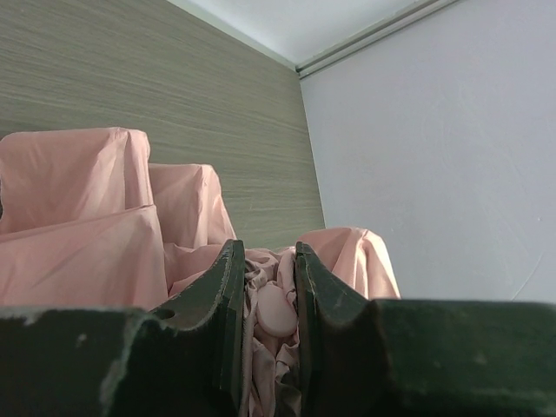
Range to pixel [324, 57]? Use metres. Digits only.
0.786
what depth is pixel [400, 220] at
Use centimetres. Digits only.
70.2
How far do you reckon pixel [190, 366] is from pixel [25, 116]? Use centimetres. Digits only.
38.3
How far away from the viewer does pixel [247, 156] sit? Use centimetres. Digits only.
58.8
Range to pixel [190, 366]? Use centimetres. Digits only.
5.2
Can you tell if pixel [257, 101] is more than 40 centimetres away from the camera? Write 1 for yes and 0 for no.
1
